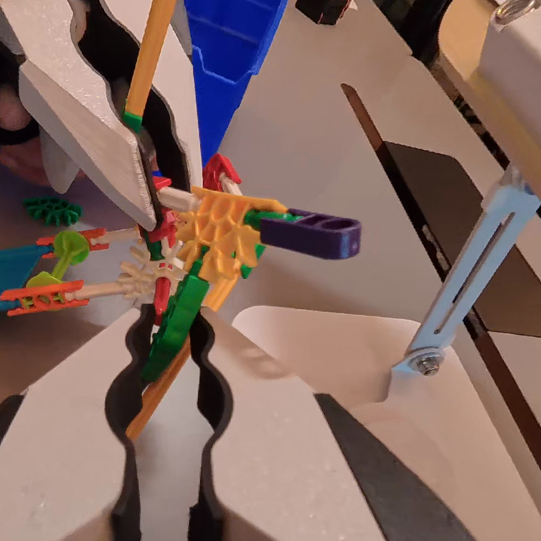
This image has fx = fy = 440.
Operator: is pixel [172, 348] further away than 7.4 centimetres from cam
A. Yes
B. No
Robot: A
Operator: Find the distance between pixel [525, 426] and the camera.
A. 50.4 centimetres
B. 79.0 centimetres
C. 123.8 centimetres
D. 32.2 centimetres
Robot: D
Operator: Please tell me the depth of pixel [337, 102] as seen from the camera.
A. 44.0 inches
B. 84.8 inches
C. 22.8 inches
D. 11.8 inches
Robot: C
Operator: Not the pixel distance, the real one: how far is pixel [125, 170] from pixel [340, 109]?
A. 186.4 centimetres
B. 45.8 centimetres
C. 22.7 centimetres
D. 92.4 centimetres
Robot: B
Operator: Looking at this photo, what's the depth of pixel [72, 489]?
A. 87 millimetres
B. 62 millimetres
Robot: B
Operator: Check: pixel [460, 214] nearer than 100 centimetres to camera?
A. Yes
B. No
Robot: A
